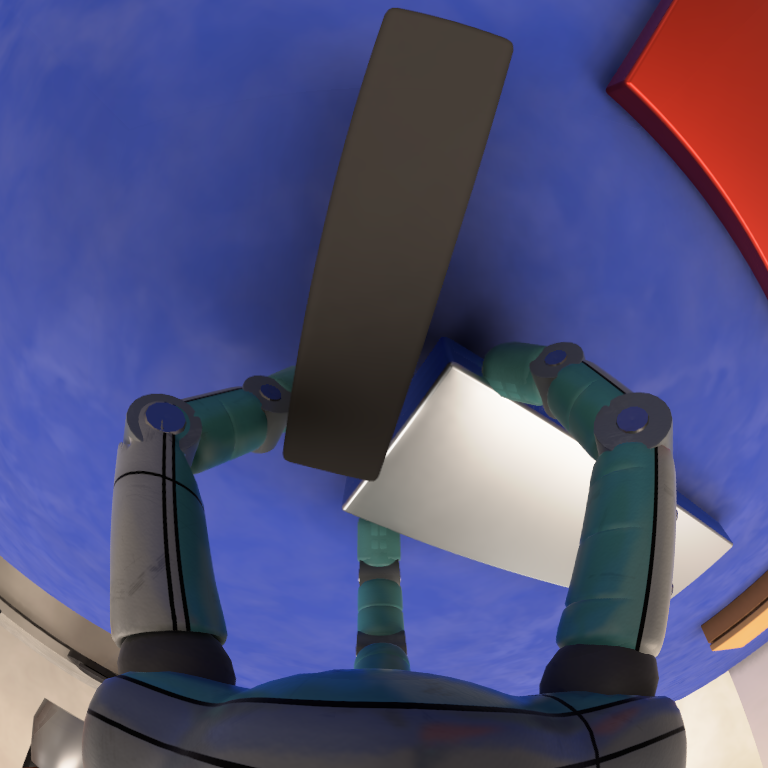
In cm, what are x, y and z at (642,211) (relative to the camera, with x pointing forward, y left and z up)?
(10.7, -9.6, 6.4)

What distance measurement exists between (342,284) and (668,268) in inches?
5.24

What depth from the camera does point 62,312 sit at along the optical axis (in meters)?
0.132

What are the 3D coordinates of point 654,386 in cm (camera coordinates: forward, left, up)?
(13.9, -12.2, -0.1)

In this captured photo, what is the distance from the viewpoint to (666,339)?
12.9cm

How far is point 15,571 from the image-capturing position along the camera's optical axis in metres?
0.952

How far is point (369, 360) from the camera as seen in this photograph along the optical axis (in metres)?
0.074

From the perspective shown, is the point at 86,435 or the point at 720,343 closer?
the point at 720,343

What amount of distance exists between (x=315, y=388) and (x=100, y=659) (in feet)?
6.096

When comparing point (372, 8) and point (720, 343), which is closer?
point (372, 8)

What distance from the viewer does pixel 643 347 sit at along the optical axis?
0.431ft

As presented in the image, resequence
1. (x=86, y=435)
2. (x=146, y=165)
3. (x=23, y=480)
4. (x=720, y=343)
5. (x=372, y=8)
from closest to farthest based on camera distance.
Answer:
1. (x=372, y=8)
2. (x=146, y=165)
3. (x=720, y=343)
4. (x=86, y=435)
5. (x=23, y=480)

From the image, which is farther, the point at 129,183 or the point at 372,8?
the point at 129,183

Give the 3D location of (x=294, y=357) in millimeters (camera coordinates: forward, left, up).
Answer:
(140, 34, 10)

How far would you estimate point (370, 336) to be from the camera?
0.234ft

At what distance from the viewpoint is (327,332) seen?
0.071 m

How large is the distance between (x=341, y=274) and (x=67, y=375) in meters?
0.177

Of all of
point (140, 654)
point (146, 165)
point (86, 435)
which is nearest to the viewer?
point (140, 654)

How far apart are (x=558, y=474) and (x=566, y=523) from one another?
0.106ft

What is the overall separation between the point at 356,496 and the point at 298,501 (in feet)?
0.166

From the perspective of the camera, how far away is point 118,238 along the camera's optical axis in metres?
0.117

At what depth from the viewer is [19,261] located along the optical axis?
11.9cm

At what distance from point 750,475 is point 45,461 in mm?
483
